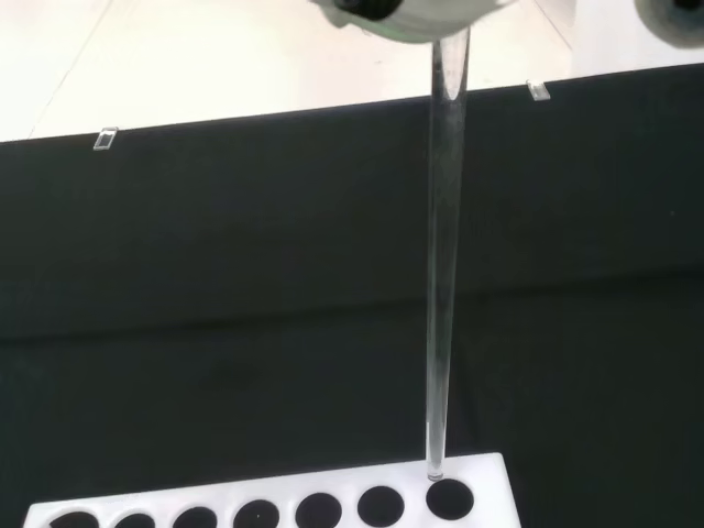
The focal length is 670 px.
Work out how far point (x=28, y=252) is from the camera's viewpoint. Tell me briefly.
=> Point (x=28, y=252) sits about 25.3 in away.
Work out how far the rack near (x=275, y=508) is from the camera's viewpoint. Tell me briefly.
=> The rack near (x=275, y=508) sits about 12.6 in away.
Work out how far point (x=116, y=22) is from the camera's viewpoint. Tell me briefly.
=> Point (x=116, y=22) sits about 132.2 in away.
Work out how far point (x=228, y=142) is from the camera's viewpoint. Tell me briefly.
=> Point (x=228, y=142) sits about 30.3 in away.
